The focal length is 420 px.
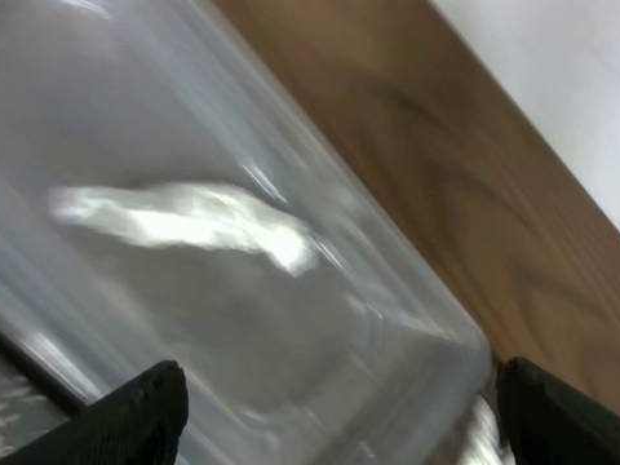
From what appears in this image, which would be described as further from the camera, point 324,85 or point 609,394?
point 609,394

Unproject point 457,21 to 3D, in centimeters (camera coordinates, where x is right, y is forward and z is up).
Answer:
(11.8, 32.5, 16.9)

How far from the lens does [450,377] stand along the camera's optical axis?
1.002 ft

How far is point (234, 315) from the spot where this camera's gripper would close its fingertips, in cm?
18.3

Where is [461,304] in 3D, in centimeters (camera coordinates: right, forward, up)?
(11.7, 31.6, -5.5)

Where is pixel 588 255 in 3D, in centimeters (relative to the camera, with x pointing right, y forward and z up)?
(24.5, 35.1, -2.0)

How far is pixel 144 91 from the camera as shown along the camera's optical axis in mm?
266

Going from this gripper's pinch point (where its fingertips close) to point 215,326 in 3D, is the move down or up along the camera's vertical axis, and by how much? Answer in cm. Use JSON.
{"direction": "down", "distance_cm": 2.5}

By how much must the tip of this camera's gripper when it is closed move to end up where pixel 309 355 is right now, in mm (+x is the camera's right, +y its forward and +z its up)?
(-6, 185, -48)

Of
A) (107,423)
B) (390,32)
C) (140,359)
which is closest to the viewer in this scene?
(107,423)

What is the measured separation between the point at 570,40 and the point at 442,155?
11.4 centimetres

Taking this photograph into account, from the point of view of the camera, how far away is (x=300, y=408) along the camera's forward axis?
27.6cm

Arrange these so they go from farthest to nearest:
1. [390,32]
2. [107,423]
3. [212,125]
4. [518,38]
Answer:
[390,32], [518,38], [212,125], [107,423]

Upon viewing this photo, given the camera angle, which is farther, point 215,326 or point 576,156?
point 576,156

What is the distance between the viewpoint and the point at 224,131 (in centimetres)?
27.7

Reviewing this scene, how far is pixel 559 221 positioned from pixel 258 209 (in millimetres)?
258

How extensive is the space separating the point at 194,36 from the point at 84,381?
0.22 m

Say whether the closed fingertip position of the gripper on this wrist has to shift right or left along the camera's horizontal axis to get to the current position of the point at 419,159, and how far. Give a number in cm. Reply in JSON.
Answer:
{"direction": "right", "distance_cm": 7.9}

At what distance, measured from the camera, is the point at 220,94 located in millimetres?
278

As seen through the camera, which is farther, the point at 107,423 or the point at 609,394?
the point at 609,394

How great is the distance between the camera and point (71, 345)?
24.6cm

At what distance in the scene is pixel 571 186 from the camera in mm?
352

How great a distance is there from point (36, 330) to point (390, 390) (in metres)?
0.22

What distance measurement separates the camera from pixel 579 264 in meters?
0.35

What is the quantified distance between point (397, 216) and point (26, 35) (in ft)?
0.84

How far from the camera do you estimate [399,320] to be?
11.78 inches

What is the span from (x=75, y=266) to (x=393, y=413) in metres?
0.23
